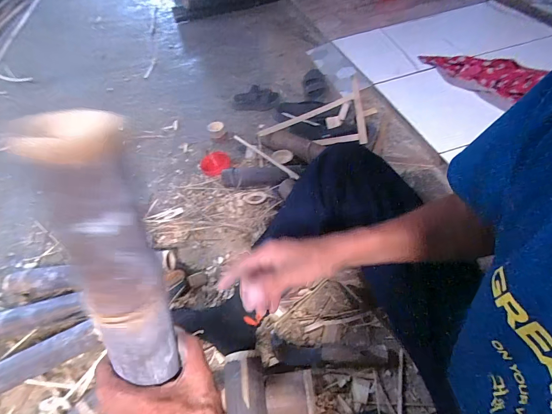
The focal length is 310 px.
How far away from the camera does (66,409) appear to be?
2.085ft

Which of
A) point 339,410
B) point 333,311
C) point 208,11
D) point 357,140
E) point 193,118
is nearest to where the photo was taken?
point 339,410

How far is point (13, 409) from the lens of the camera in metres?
0.65

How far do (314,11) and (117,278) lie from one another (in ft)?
5.54

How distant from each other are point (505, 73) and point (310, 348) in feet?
3.55

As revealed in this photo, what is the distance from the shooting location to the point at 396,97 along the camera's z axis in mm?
1113

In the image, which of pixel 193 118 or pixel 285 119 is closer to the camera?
pixel 285 119

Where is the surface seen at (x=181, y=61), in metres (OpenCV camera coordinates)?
(-0.445, -0.686, 1.459)

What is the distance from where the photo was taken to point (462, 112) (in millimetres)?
996

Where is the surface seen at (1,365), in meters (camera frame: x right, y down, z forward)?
(-0.575, 0.331, 0.649)

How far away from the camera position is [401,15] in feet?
4.61

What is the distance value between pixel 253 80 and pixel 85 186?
1226 mm

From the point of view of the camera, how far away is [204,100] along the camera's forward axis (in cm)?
128.4

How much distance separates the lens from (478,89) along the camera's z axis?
1.03 metres

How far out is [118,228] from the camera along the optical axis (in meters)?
0.20

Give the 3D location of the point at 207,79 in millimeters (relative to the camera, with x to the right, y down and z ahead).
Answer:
(-304, -563, 1371)

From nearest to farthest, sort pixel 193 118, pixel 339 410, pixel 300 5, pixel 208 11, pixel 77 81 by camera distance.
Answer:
pixel 339 410 < pixel 193 118 < pixel 77 81 < pixel 300 5 < pixel 208 11

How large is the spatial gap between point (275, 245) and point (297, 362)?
376 millimetres

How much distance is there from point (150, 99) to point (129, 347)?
1222 millimetres

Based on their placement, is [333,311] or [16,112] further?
[16,112]

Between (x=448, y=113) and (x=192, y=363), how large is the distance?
105.3cm

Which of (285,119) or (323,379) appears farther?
(285,119)

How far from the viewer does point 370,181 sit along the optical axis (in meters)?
0.92
